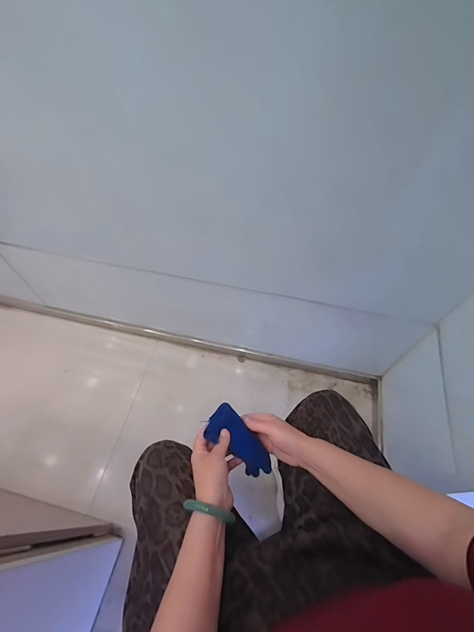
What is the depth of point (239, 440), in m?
0.48
